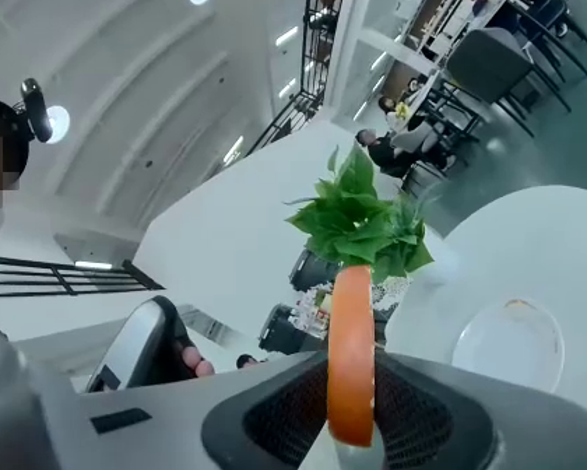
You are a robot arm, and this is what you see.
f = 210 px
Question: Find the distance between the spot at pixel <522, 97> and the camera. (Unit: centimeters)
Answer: Somewhere near 90.1 centimeters.

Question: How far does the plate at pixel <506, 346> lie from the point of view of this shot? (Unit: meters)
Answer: Approximately 0.154 meters.

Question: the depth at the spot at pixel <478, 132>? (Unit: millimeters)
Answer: Somewhere near 1642 millimeters.

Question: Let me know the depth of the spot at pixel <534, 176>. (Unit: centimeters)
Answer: About 76.8 centimeters from the camera.

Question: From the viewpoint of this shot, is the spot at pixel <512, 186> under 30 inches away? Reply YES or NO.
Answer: NO

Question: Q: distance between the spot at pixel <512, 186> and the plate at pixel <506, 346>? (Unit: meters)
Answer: Best guess: 1.546 meters.

